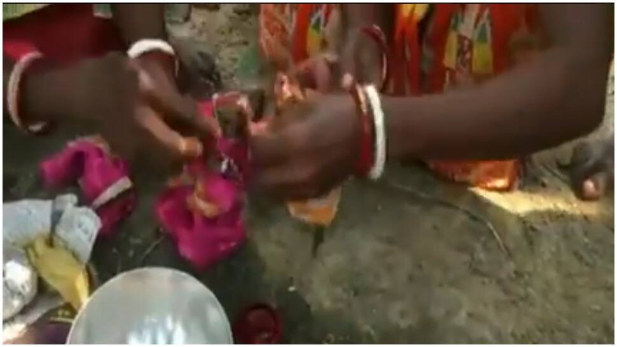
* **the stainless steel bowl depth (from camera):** 1.43m
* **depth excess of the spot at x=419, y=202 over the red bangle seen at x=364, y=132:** 0.29m
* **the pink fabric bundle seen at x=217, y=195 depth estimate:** 1.46m
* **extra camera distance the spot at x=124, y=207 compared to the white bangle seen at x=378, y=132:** 0.25m
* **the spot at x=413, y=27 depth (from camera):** 1.53m
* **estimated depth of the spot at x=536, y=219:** 1.60m
